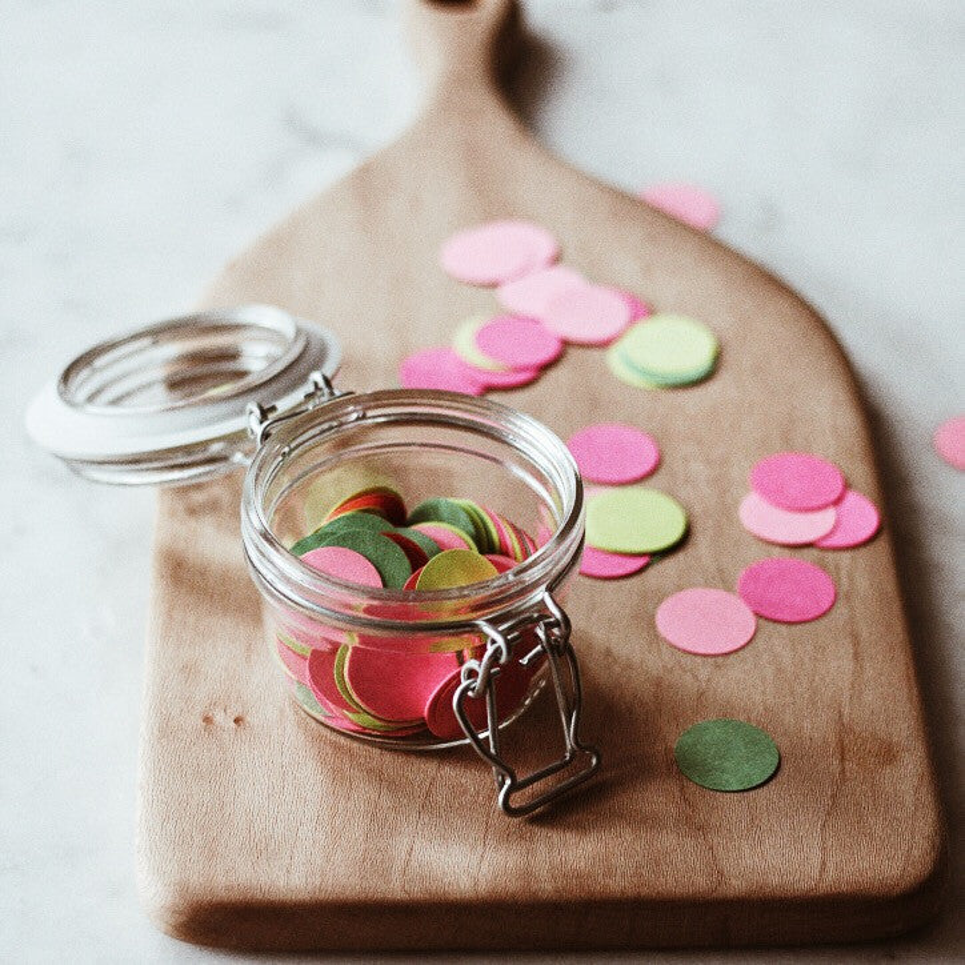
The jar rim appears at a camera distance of 0.38 m.
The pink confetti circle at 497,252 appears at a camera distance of 0.55 m.
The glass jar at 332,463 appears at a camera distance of 0.44 m.
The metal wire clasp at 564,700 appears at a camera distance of 0.40 m.
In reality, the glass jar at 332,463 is 0.07 m wide.
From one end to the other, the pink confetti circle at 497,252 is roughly 0.03 m.
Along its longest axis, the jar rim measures 0.07 m.
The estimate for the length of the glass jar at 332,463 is 0.13 m.
